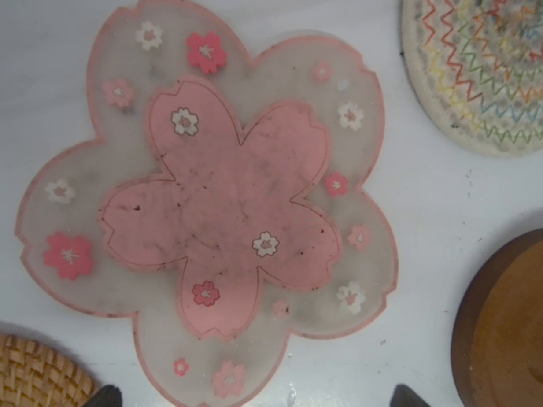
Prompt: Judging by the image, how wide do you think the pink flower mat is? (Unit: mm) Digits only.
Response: 152

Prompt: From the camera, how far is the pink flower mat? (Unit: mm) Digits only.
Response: 129

